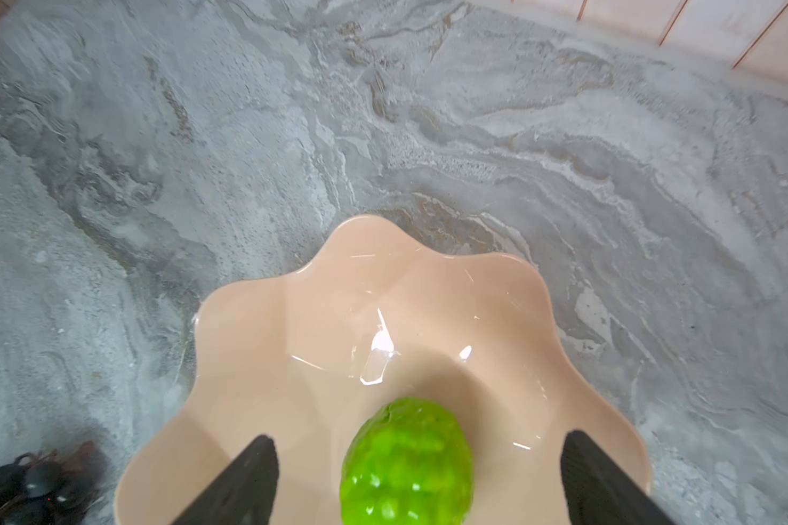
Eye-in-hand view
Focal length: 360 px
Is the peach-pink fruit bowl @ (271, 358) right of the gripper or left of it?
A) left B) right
A
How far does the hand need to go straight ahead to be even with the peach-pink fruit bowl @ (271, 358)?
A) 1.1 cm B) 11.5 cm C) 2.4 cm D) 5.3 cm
B
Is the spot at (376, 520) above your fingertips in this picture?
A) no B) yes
A
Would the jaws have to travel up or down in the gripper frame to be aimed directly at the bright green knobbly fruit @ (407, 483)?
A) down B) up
A
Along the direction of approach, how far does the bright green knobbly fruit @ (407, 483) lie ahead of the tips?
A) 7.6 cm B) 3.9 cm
B
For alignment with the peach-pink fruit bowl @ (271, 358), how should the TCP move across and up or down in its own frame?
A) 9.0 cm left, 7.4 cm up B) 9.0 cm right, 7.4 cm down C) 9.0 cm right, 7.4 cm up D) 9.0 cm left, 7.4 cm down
D
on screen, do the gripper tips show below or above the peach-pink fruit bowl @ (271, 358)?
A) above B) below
B
